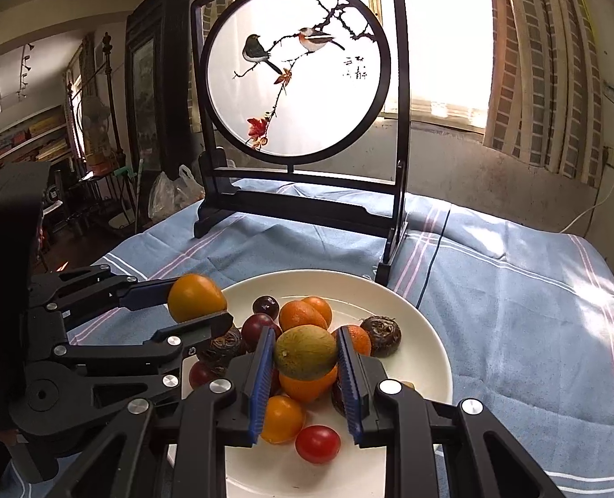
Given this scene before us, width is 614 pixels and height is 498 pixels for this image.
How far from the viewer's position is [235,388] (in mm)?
75

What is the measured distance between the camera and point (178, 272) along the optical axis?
38.0cm

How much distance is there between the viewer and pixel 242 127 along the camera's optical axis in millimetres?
403

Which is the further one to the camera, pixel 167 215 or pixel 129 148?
pixel 129 148

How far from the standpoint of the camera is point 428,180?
953mm

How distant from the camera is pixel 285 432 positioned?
0.163 metres

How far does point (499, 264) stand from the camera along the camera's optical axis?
35.3 centimetres

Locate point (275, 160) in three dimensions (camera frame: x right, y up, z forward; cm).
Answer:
(-4.8, 13.8, 41.2)

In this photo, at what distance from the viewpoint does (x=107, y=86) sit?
1423 mm

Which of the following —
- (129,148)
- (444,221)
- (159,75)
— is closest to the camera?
(444,221)

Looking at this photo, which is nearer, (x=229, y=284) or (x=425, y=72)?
(x=229, y=284)

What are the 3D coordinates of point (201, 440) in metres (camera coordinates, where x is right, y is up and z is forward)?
(-0.026, -0.046, 0.052)

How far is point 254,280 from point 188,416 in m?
0.246

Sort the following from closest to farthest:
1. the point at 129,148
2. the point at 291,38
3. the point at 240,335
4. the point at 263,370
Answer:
the point at 263,370 < the point at 240,335 < the point at 291,38 < the point at 129,148

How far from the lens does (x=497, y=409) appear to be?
0.174m

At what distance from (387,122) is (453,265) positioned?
76.9 centimetres

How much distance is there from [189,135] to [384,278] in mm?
1507

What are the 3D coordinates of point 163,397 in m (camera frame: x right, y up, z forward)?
(-0.057, -0.058, 0.087)

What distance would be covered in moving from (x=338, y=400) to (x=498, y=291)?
0.887 ft

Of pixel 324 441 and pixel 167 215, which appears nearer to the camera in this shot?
pixel 324 441

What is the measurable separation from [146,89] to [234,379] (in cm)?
181.5

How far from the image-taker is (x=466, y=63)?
678mm

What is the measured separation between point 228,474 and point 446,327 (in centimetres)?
25.8
